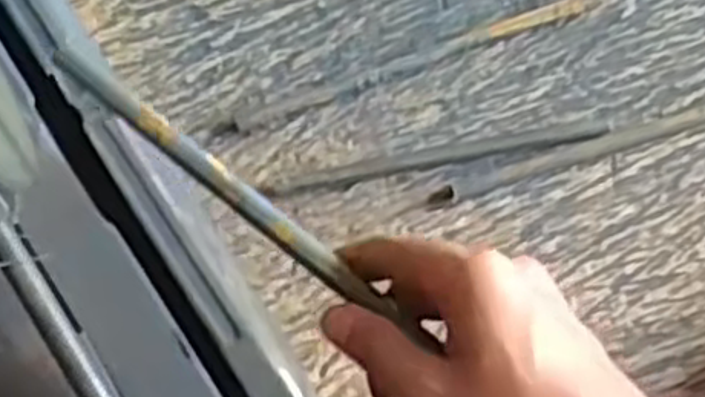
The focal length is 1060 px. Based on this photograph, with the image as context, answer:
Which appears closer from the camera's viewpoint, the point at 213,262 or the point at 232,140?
the point at 213,262

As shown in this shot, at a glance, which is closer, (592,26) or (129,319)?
(129,319)

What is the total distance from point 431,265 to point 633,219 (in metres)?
0.352

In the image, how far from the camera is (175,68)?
715mm

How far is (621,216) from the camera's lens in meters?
0.685

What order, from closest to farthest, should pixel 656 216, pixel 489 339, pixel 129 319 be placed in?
pixel 489 339
pixel 129 319
pixel 656 216

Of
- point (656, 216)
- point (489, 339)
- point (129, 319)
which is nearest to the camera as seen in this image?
point (489, 339)

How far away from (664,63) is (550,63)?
0.076m

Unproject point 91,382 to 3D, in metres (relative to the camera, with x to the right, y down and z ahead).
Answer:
(-0.139, 0.098, 0.570)

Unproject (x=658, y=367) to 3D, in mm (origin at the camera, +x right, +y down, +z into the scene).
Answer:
(192, 106, 665)

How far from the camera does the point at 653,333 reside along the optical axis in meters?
0.668

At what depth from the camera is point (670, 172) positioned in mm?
692

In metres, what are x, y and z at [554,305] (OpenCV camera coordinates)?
(0.069, 0.037, 0.362)

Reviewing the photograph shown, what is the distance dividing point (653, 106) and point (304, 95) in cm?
23.2

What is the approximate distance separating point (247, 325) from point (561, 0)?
1.003 ft

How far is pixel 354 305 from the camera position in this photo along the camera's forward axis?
1.271 ft

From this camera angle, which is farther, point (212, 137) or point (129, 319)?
point (212, 137)

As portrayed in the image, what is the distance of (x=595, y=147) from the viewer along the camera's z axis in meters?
0.696

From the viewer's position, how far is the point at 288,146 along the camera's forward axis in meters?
0.701

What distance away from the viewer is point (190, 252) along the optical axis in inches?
24.42

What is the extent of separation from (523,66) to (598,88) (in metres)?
0.052

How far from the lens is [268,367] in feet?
1.981

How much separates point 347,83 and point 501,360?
0.393 meters
